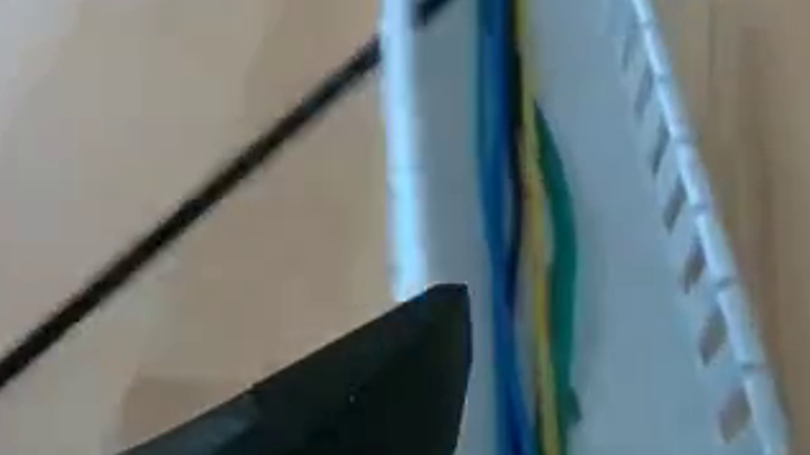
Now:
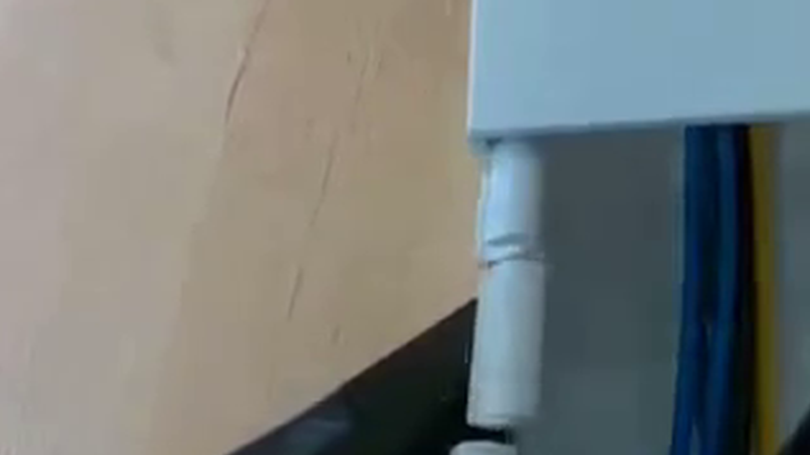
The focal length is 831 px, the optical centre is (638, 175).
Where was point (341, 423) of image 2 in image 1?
on the gripper
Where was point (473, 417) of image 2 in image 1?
on the gripper
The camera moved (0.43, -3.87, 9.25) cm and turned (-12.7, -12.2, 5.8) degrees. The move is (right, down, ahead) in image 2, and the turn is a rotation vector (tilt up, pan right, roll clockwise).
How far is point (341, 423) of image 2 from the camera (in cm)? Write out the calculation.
In image 1: it moves with the camera, so can't triangulate
Depth ≈ 6.8 cm
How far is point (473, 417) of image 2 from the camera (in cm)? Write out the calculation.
In image 1: it moves with the camera, so can't triangulate
Depth ≈ 7.3 cm
